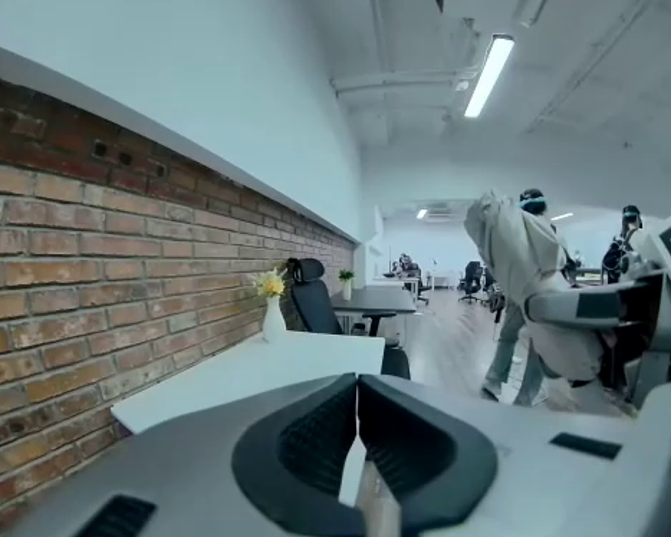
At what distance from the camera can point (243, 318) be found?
92.6 cm

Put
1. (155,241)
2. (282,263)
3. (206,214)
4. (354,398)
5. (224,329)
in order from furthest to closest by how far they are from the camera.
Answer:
(282,263)
(224,329)
(206,214)
(155,241)
(354,398)

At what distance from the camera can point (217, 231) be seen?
785 mm

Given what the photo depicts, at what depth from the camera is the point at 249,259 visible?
97.8 centimetres

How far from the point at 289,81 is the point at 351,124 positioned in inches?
76.04

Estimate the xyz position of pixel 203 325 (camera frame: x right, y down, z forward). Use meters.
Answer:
(-0.473, 0.201, 0.705)

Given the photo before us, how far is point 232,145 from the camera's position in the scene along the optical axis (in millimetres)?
644

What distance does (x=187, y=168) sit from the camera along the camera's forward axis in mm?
624

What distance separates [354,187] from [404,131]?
154.5cm

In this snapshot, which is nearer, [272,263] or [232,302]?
[232,302]

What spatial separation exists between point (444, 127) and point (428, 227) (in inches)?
108.37

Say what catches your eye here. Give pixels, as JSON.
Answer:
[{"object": "grey jacket", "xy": [515, 246]}]

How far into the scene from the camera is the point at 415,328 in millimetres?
3427

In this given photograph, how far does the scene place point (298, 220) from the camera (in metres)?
1.486

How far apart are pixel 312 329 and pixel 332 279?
1.176m

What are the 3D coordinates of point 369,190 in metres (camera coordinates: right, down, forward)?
(0.551, -1.283, 3.385)

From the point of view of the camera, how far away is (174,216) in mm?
598

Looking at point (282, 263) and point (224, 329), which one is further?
point (282, 263)
